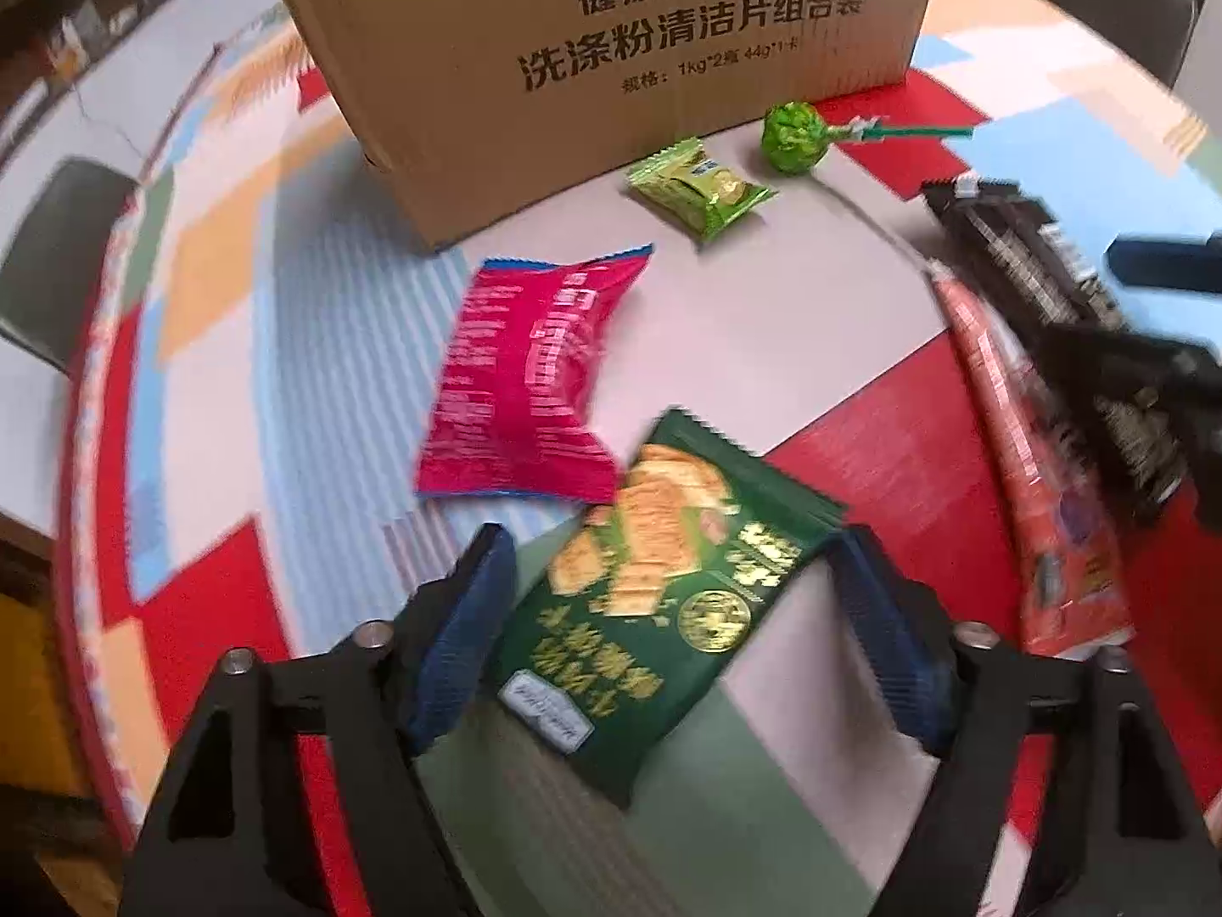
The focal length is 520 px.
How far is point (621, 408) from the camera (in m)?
0.140
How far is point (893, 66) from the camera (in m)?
0.190
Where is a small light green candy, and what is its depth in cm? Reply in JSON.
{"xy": [700, 193], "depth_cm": 15.6}
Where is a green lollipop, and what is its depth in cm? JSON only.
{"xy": [793, 137], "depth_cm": 16.0}
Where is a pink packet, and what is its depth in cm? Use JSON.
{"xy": [525, 379], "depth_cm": 11.5}
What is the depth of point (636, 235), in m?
0.166
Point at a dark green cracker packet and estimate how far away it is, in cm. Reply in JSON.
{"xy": [661, 583], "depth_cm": 10.9}
